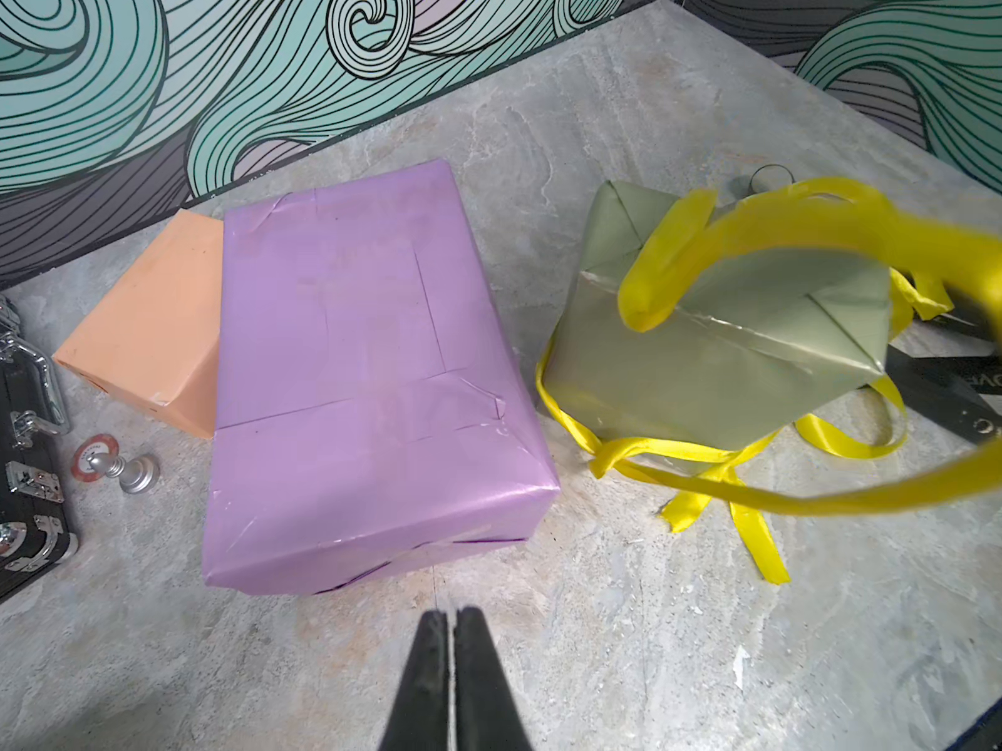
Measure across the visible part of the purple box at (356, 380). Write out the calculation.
Actual size ≈ 16.0 cm
Edge pixels: (217, 415), (506, 343)
Size in the image = sqrt((506 - 217)^2 + (415 - 343)^2) = 298 px
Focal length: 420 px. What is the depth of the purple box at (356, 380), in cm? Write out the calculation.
Depth = focal length * actual size / size in the image = 420 * 16.0 / 298 = 22.6 cm
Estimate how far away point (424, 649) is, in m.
0.079
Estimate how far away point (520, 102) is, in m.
0.547
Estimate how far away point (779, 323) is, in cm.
17.4
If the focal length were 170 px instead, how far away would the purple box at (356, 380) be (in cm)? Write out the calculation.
Depth = focal length * actual size / size in the image = 170 * 16.0 / 298 = 9.1 cm
